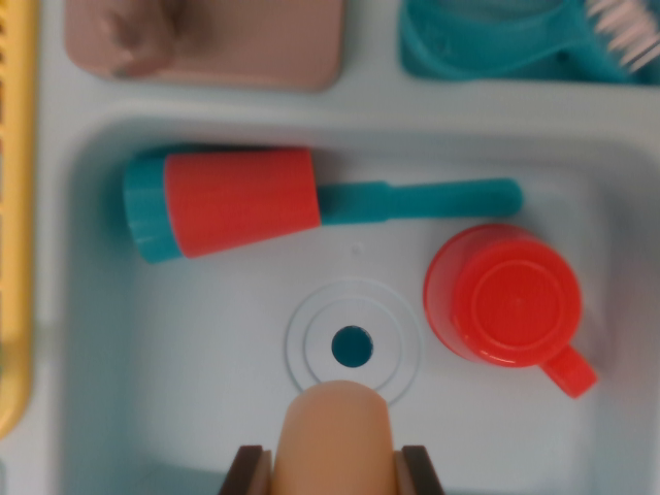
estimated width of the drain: 0.7 in
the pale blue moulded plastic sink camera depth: 10.7 in
